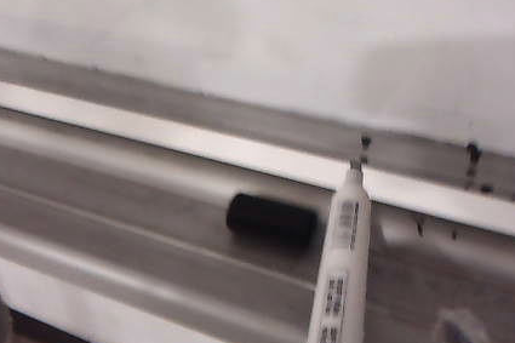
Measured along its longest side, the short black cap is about 3.3cm.
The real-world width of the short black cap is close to 1.3cm.
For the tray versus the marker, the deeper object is the tray.
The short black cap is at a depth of 20.5cm.
